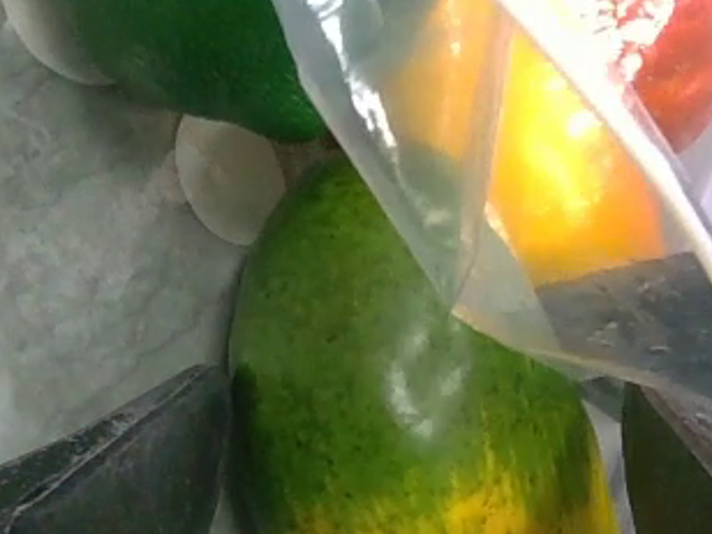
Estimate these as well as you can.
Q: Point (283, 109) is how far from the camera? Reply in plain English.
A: Approximately 14.1 centimeters.
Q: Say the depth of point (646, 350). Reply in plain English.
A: Looks like 14.9 centimeters.
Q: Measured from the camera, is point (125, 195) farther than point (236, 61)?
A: Yes.
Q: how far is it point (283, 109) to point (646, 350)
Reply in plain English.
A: That's roughly 7.2 centimeters.
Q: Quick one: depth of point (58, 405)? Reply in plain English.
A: It's roughly 14.3 centimeters from the lens.
